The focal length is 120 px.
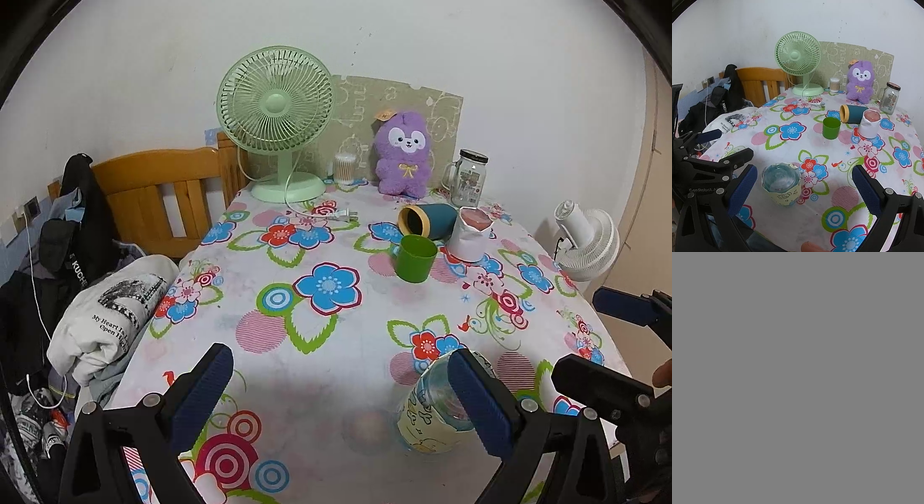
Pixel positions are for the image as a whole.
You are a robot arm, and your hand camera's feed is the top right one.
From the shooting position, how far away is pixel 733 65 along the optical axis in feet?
2.805

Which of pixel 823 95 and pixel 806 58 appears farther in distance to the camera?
pixel 823 95

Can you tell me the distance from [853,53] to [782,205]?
69.4 centimetres

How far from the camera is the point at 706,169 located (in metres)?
0.101

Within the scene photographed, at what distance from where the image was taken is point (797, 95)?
606mm

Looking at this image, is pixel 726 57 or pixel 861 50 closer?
pixel 861 50

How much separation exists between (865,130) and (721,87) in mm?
1124

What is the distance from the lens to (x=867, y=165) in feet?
0.829

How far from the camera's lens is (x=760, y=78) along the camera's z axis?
2.757 feet

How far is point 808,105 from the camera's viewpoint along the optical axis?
1.682ft

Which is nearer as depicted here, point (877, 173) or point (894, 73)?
point (877, 173)

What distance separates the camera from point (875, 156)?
0.271 metres

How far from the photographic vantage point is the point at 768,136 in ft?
1.203

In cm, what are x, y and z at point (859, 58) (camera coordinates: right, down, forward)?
(31.4, -35.9, 49.7)

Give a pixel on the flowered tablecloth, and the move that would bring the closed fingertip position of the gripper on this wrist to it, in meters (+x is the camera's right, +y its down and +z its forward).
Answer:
[844, 194], offset (0.088, 0.099, 0.080)

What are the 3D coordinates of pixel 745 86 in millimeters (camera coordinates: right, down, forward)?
(-479, -359, 970)

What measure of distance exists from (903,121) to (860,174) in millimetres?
543

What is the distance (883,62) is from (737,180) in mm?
707
